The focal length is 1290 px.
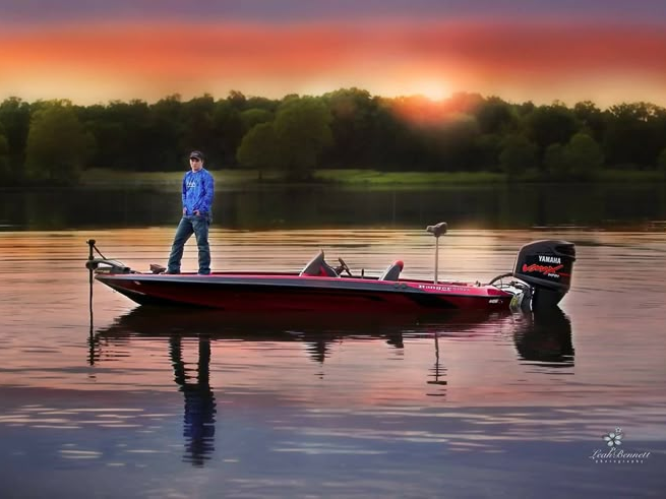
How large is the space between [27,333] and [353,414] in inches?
297

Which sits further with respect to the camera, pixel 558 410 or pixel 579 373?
pixel 579 373

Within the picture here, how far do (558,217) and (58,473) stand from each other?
53.7 metres

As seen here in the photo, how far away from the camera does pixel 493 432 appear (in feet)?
39.1

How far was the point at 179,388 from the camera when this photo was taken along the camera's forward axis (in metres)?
14.1

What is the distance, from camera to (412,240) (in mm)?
42333

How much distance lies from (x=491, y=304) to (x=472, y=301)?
327mm

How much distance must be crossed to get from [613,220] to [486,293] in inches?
1556

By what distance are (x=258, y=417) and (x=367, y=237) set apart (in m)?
31.9

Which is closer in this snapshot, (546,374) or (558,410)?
(558,410)

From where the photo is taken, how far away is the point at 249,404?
13.2 meters

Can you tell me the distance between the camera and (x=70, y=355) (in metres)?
16.7

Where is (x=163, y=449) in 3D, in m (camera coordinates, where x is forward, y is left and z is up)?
(11.30, 1.49, -1.75)

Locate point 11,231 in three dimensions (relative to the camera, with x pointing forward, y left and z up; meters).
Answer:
(47.83, 11.90, 0.68)

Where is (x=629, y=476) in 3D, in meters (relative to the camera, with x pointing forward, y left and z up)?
(10.54, -2.43, -1.85)

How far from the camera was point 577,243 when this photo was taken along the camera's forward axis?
40405 mm

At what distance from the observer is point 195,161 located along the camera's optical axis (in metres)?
20.5

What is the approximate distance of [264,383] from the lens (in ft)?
47.5

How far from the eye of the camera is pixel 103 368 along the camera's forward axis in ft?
51.3

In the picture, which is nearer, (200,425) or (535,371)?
(200,425)

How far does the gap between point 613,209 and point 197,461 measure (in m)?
64.9

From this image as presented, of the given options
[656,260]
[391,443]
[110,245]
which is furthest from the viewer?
[110,245]

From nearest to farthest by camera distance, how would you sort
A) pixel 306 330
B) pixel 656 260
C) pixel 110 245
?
pixel 306 330, pixel 656 260, pixel 110 245
